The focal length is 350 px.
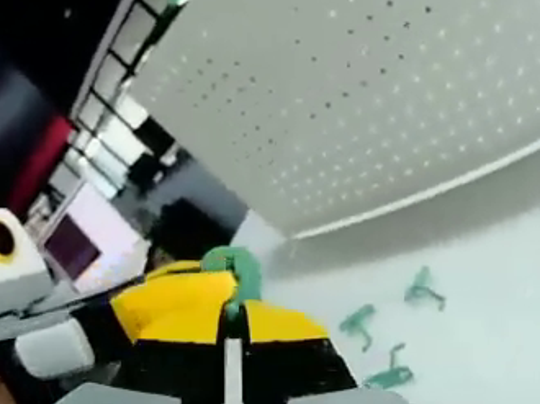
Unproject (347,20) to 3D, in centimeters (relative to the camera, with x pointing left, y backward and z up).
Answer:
(-7.8, -29.2, 16.8)

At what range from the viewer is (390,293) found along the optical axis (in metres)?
0.37

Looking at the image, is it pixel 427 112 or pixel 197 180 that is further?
pixel 197 180

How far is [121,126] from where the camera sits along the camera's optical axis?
16.034ft

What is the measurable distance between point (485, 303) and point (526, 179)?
0.469 feet

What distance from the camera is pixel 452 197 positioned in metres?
0.38

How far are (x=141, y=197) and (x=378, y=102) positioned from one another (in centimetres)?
297.3

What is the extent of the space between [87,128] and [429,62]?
591.0 cm

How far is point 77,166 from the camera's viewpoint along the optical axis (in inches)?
218.22

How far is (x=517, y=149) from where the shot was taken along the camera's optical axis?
0.32 m

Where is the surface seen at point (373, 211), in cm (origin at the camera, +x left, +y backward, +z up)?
(-14.8, -48.1, -1.7)

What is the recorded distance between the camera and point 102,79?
446.9cm

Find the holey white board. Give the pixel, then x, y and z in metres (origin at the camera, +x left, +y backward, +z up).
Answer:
[439,7], at (-0.158, -0.249, 0.164)

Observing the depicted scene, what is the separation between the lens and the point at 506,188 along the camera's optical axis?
32.1cm

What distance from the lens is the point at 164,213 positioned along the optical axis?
2796 millimetres

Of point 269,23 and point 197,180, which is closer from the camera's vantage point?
point 269,23

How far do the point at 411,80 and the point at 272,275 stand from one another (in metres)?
0.38

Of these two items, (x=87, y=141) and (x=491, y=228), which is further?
(x=87, y=141)

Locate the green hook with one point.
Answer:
[229,269]
